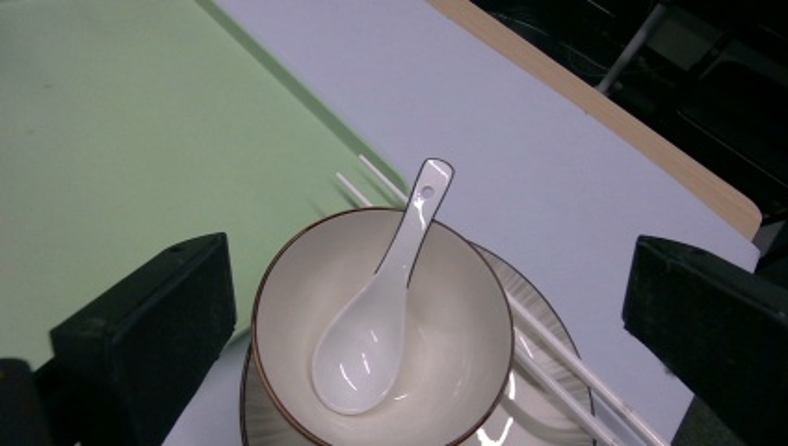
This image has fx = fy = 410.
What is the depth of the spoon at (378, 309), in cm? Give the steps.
True span ≈ 13.4 cm
Edges: (335, 411), (442, 162)
Span in pixels = √((442 - 335)² + (411 - 162)²) = 271 px
Distance = focal length × true span / span in pixels = 410 × 13.4 / 271 = 20.3 cm
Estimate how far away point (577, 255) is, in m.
0.31
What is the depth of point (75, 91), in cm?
30.2
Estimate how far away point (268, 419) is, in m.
0.18
